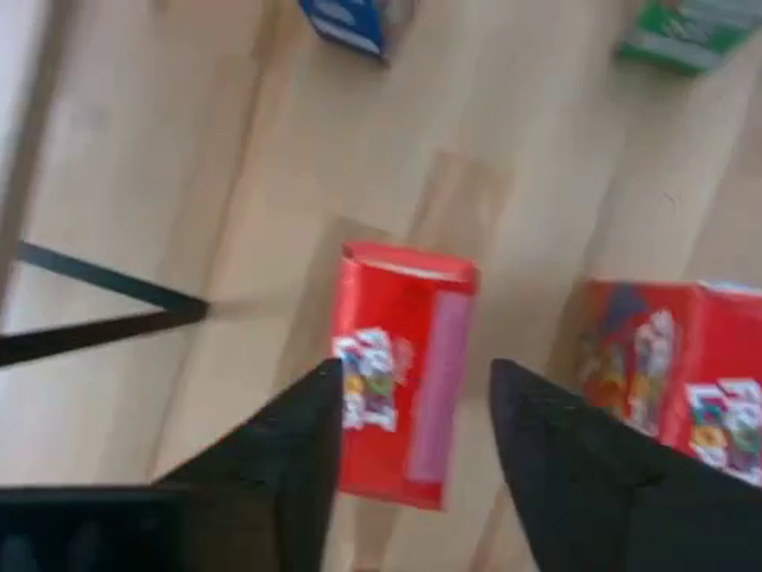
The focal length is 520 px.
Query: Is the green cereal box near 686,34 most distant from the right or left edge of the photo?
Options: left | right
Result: left
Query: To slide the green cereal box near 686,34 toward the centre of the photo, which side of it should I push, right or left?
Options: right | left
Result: right
